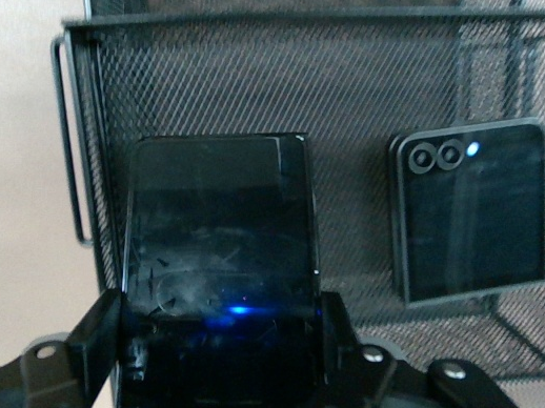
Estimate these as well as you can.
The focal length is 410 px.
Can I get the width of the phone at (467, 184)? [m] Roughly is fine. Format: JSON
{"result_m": 0.07}
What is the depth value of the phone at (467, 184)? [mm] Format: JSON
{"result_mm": 185}
